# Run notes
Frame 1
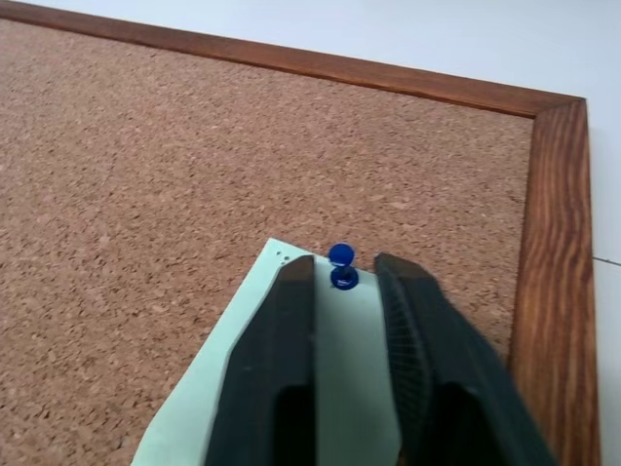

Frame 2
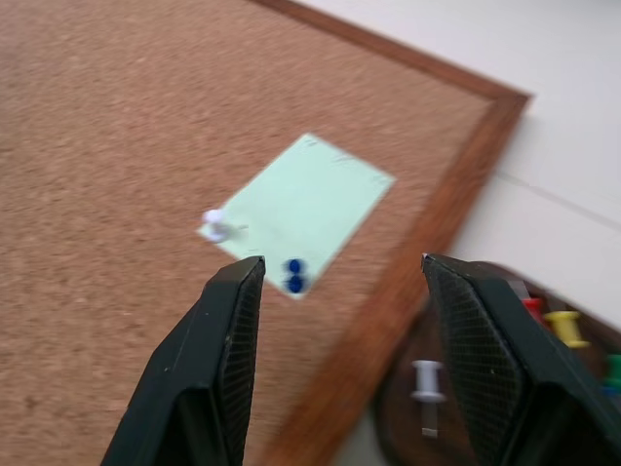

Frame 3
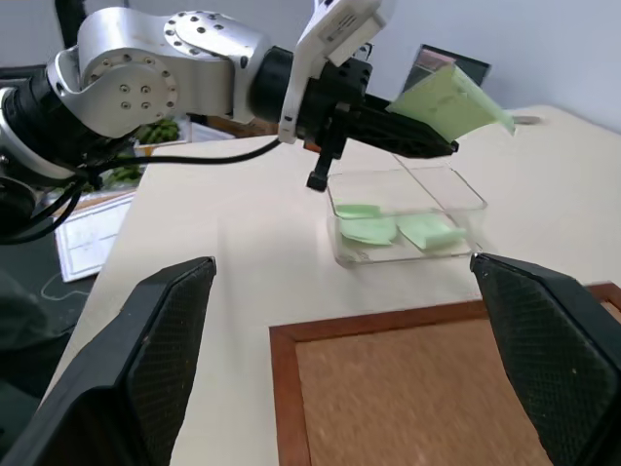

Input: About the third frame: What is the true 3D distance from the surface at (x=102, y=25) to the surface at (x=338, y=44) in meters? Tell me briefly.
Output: That's roughly 0.135m.
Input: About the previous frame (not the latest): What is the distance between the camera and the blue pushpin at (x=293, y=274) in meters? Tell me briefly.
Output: Depth: 0.144m.
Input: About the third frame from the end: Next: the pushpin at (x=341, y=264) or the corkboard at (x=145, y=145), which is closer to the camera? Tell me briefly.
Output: Looks like the pushpin.
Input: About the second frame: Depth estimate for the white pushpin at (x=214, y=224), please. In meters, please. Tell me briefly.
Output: Around 0.144m.
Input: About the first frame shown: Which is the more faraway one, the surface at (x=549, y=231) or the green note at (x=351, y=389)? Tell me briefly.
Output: The farther one is the surface at (x=549, y=231).
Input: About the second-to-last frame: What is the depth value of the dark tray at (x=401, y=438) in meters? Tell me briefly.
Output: 0.116m from the camera.
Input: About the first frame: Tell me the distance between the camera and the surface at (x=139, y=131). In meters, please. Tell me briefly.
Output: It's about 0.149m away.
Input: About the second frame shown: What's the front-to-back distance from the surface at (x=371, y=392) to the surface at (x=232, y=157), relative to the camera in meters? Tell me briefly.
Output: 0.056m more distance.
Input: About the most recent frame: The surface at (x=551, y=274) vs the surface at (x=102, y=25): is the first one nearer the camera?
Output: yes
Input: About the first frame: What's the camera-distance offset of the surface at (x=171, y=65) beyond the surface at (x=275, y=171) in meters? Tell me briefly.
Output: That's about 0.049m.
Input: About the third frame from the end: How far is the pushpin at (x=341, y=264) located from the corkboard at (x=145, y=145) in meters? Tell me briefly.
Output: 0.093m
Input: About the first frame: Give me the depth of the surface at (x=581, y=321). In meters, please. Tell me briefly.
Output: Maybe 0.092m.
